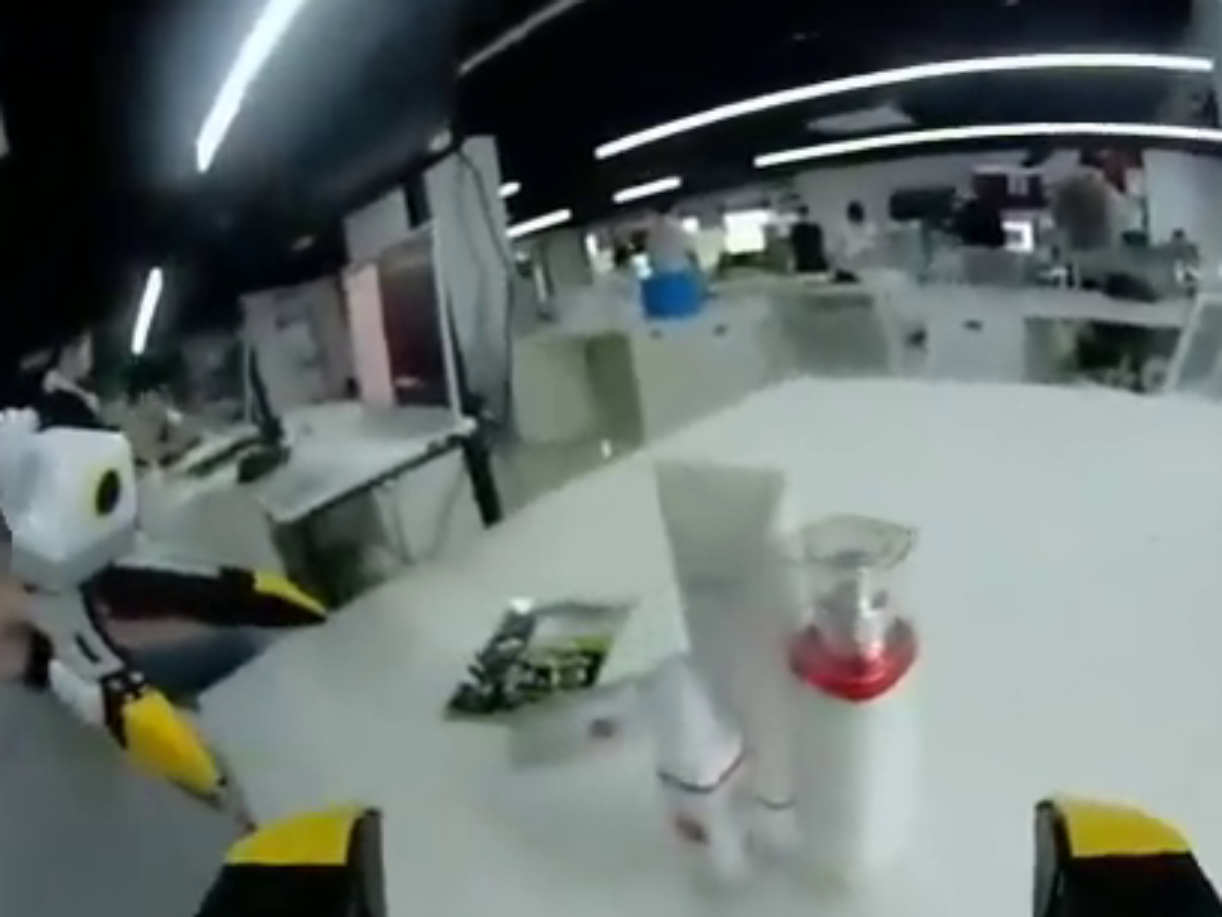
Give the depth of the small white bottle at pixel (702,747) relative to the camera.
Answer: 22.2 centimetres.
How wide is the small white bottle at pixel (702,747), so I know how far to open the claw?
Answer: 3.4 centimetres.
